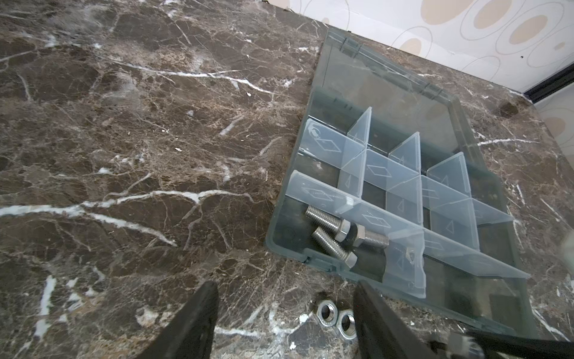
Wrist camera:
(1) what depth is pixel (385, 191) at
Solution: 28 cm
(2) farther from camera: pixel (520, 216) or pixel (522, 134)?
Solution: Pixel (522, 134)
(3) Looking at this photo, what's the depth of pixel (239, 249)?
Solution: 21 cm
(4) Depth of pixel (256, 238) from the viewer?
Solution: 22 cm
